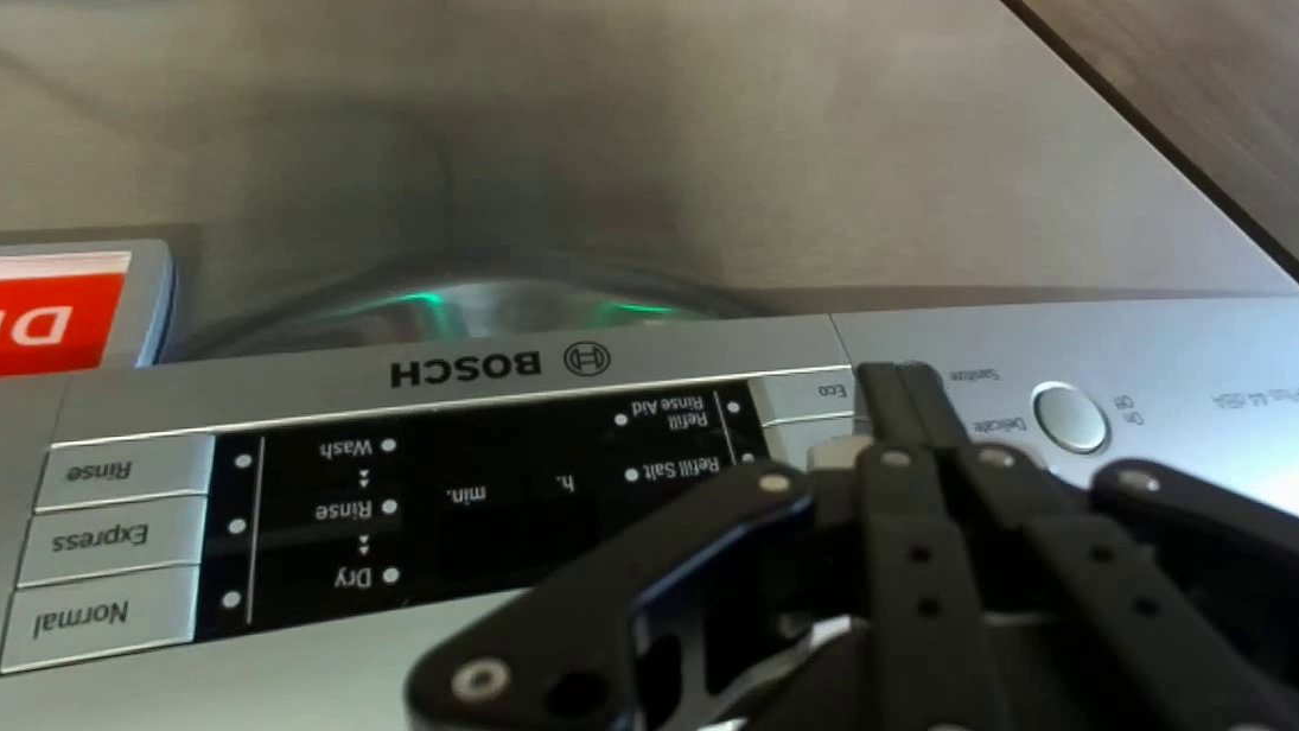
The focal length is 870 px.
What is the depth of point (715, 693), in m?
0.111
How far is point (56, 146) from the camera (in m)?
0.258
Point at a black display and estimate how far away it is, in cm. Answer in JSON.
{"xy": [382, 513], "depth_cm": 18.3}
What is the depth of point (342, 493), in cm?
18.3
